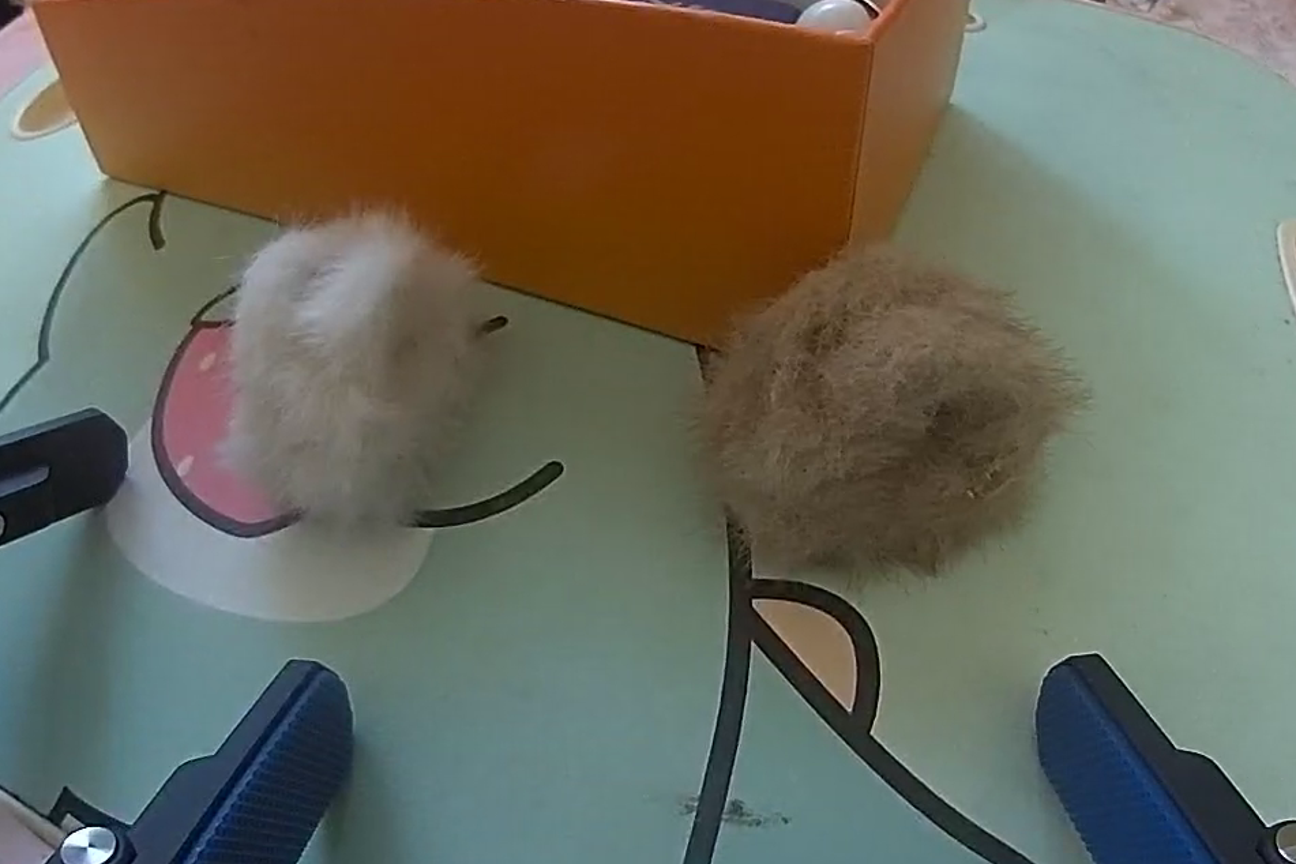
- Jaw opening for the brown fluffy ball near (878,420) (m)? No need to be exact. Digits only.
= 0.05
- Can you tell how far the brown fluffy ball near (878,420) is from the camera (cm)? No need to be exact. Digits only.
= 11
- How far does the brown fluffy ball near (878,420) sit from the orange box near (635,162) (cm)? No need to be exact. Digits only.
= 6
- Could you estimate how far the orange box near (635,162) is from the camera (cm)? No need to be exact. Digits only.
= 13
